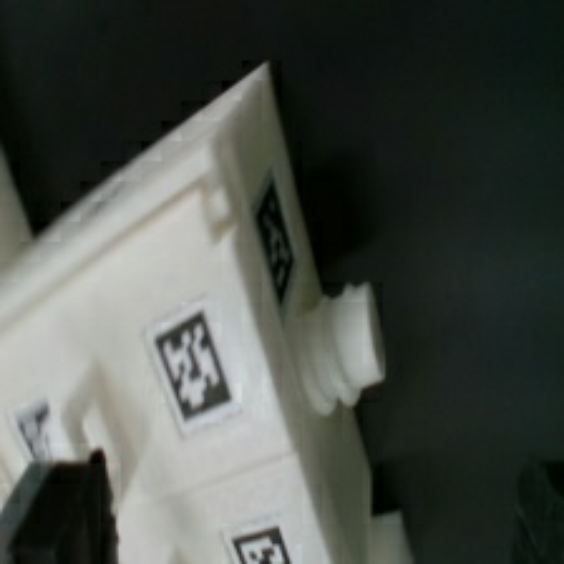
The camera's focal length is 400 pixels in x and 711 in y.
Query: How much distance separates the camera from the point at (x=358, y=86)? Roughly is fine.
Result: 15 cm
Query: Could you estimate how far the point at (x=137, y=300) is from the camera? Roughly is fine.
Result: 12 cm
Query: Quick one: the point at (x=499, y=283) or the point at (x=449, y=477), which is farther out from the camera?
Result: the point at (x=449, y=477)
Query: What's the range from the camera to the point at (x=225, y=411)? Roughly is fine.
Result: 13 cm
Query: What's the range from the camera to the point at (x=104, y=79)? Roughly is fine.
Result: 17 cm
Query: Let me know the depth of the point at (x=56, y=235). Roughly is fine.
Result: 16 cm
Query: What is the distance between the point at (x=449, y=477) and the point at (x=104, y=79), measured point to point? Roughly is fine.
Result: 18 cm
